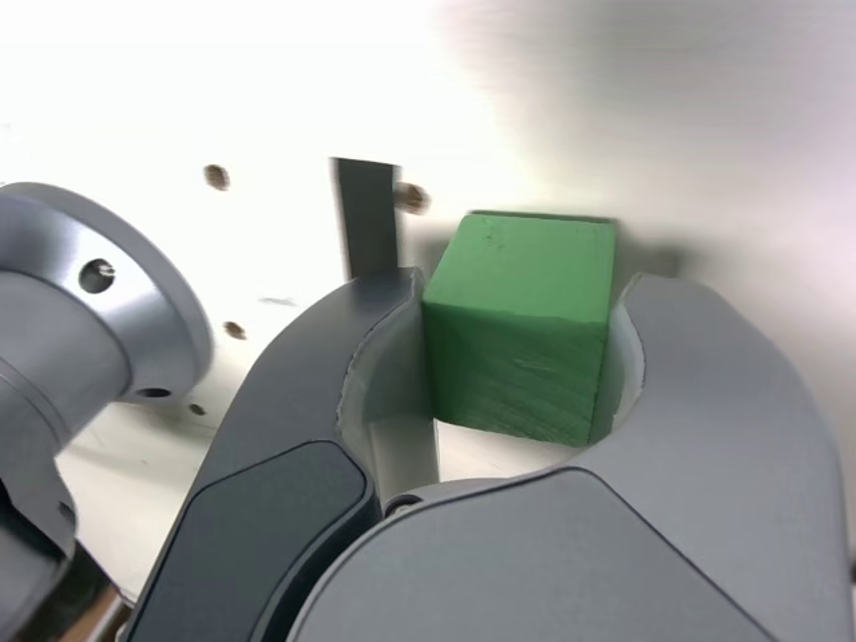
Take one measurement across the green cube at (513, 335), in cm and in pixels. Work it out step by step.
Real size ≈ 5.5 cm
Edges: (504, 433), (525, 214)
Apparent size = √((525 − 504)² + (433 − 214)²) = 220 px
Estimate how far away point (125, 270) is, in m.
0.185
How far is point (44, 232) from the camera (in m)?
0.179
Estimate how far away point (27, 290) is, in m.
0.177
